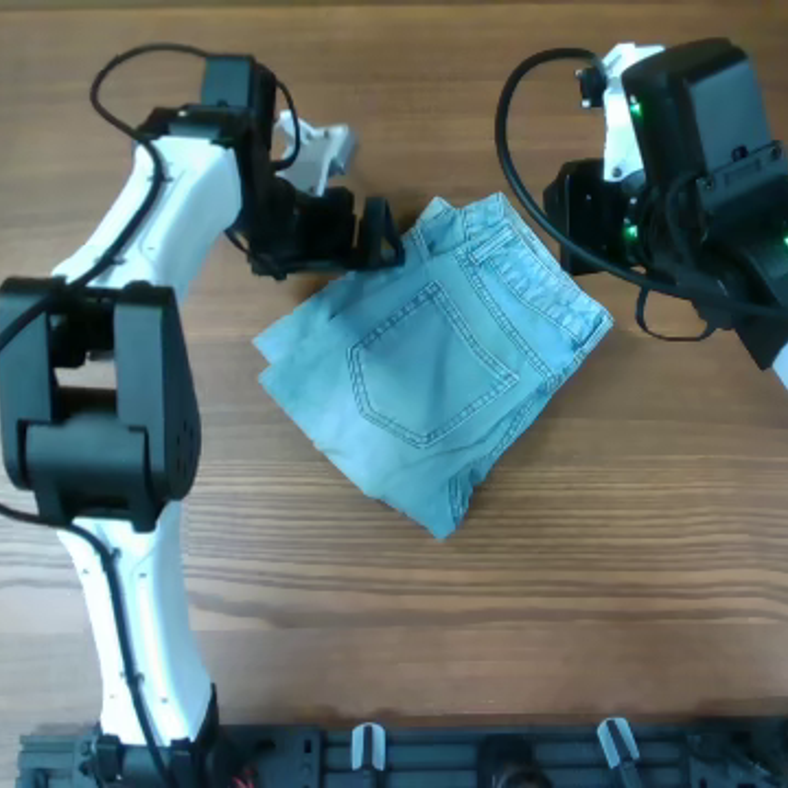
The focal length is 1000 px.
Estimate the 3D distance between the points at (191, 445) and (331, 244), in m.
0.30
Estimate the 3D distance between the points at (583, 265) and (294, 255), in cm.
31.9
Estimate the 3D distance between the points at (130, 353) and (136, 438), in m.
0.05
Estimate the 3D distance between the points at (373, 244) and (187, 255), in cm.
24.8
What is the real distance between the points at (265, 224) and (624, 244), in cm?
33.2
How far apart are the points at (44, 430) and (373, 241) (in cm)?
36.5
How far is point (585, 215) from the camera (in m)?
0.61
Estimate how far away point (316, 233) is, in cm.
84.4
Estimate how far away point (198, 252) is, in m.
0.64
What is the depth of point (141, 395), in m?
0.53
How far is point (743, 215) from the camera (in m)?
0.51
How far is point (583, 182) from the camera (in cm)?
60.6
